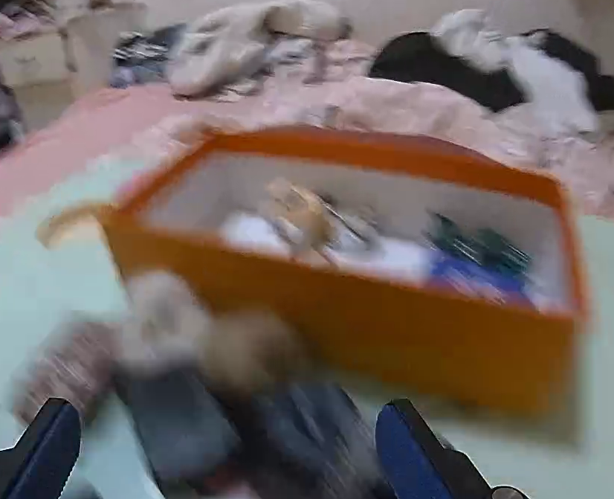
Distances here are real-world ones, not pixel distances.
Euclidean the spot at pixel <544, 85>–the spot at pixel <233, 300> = 1044 mm
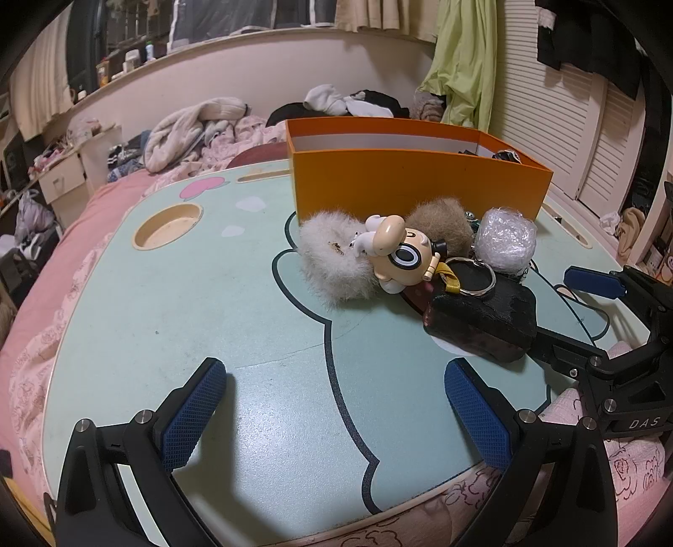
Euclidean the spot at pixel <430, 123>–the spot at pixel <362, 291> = 223 mm
